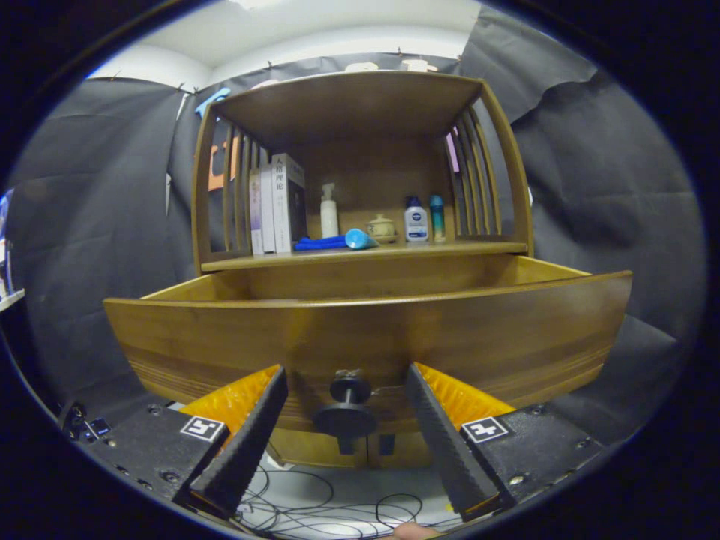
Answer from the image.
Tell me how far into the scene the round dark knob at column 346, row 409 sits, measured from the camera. 10.0 cm.
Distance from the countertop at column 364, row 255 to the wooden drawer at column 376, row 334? 19.2 cm.
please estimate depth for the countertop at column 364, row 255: 32.0 cm.
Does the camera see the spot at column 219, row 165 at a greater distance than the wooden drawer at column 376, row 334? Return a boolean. True
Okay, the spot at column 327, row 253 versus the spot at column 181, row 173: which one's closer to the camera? The spot at column 327, row 253.
